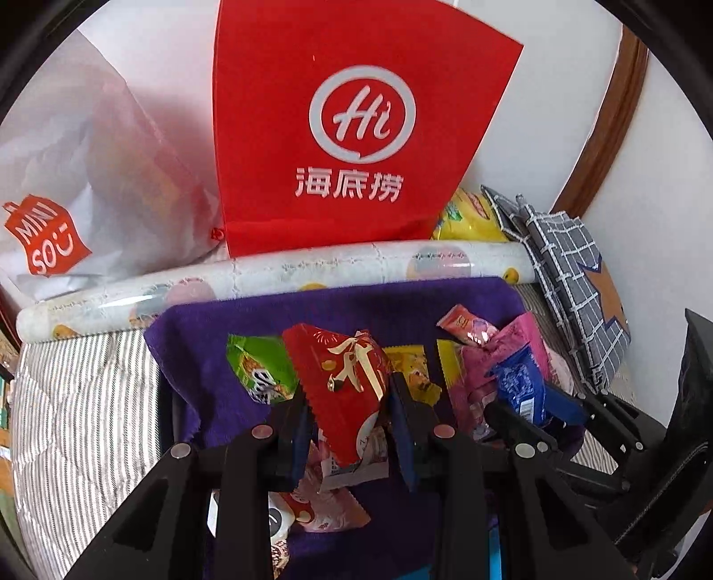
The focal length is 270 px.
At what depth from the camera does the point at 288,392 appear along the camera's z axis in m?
0.15

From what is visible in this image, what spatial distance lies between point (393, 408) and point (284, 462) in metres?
0.05

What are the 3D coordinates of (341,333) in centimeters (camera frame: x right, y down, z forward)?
(-0.8, 1.9, 22.6)

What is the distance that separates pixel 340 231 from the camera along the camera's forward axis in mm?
254

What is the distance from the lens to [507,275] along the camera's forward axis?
0.29 metres

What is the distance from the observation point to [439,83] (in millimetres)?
147

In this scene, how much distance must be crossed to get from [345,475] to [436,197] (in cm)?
24.7

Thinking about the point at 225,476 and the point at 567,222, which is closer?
the point at 225,476

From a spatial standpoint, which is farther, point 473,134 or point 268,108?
point 473,134

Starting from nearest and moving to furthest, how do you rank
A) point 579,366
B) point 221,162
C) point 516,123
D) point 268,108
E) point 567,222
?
point 268,108 → point 221,162 → point 579,366 → point 516,123 → point 567,222

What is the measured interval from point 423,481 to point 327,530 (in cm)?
9.8

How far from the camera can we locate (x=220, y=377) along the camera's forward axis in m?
0.18

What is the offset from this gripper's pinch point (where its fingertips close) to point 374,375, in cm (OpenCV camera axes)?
(0.9, -1.0, -2.9)

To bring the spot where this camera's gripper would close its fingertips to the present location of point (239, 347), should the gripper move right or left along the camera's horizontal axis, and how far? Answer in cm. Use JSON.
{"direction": "left", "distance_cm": 5.8}

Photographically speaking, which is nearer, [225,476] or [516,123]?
[225,476]

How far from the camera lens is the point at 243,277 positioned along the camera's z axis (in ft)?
0.64

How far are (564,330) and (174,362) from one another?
41.5cm

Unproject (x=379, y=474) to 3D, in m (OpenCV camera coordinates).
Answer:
(0.019, 0.110, 0.159)

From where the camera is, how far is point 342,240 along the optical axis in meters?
0.26

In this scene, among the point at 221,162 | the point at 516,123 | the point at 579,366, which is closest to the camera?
the point at 221,162

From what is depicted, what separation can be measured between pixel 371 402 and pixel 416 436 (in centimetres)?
2.5

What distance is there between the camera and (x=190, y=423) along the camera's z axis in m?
0.15

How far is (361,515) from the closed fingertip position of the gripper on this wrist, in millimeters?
97

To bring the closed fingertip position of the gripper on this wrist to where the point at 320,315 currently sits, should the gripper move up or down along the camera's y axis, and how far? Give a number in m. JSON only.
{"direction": "up", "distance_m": 0.030}

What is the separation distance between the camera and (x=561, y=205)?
0.47m

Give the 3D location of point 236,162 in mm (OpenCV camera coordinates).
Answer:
(-88, -113, 174)

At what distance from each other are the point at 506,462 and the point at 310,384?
7.2 centimetres
